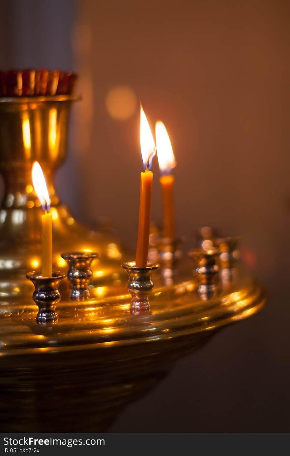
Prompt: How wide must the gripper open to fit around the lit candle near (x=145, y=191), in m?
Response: 0.006 m

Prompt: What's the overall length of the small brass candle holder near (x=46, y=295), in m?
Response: 0.029 m

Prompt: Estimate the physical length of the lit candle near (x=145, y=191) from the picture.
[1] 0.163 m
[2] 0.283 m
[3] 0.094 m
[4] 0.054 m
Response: 3

